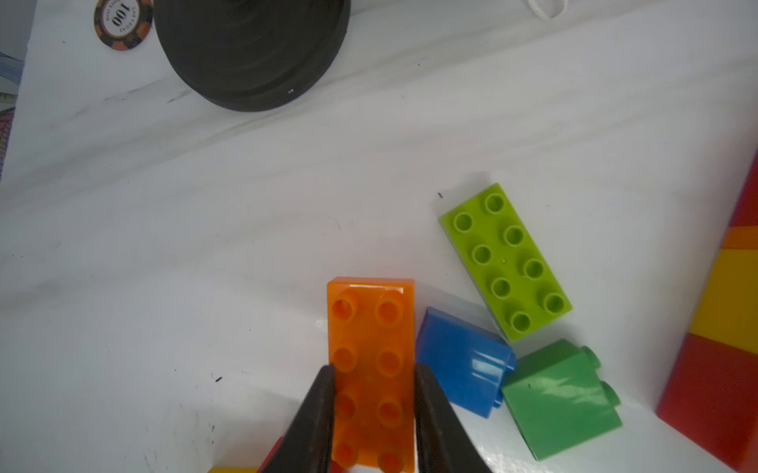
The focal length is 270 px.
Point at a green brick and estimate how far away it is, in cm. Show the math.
Pixel: (501, 257)
Edges: (474, 281), (535, 245)
Size in pixels = √((535 - 474)² + (281 - 245)²) = 71 px
True size ≈ 3.1 cm
Depth = focal length · true size / size in pixels = 270 · 3.1 / 71 = 11.8 cm
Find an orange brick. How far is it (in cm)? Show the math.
Pixel: (369, 304)
Edges: (336, 375), (413, 374)
Size in pixels = √((413 - 336)² + (375 - 374)²) = 77 px
True size ≈ 2.5 cm
Depth = focal length · true size / size in pixels = 270 · 2.5 / 77 = 8.8 cm
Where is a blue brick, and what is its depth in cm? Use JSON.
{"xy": [469, 358], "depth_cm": 11.7}
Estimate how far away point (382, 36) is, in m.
0.145
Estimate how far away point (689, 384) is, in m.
0.113
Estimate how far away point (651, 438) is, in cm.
12.0
